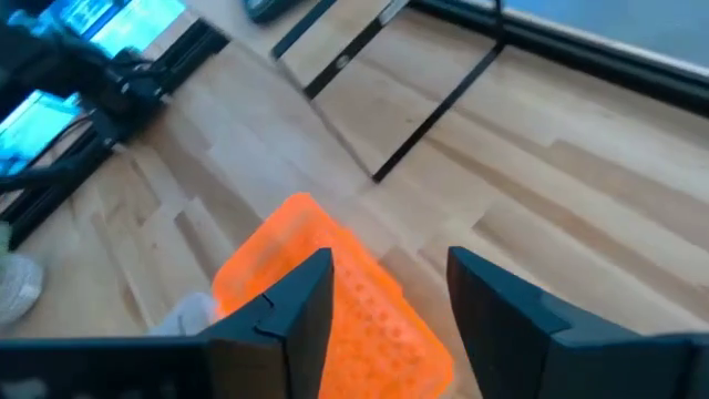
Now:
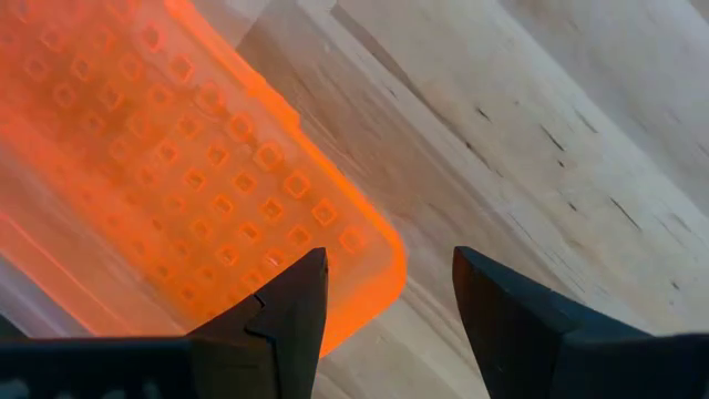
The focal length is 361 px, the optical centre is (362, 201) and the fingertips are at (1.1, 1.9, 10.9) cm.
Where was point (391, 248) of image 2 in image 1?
[444, 360]
